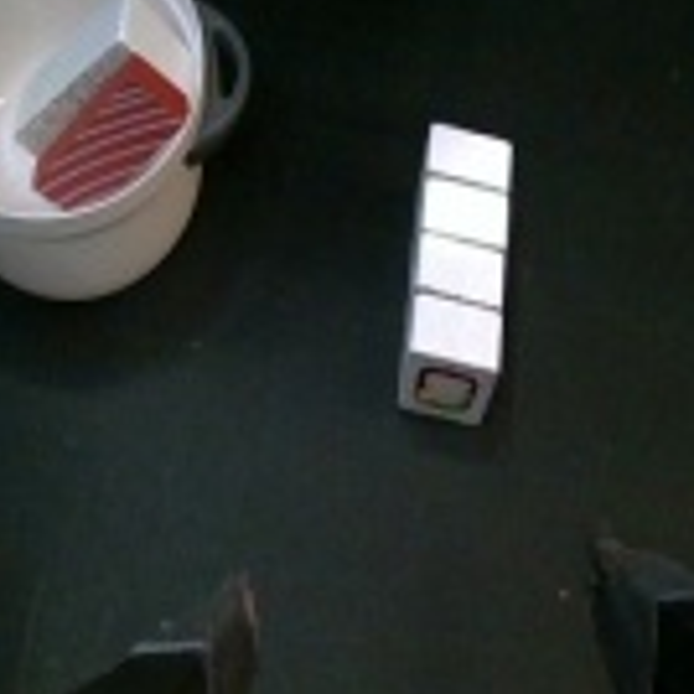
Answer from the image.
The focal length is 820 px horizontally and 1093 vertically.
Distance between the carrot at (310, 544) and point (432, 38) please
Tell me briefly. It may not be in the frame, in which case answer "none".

none

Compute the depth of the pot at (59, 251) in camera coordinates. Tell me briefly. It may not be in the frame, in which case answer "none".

It's 0.428 metres away.

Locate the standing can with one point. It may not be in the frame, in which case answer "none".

none

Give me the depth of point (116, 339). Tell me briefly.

About 0.461 metres.

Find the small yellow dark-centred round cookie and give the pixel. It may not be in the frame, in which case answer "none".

none

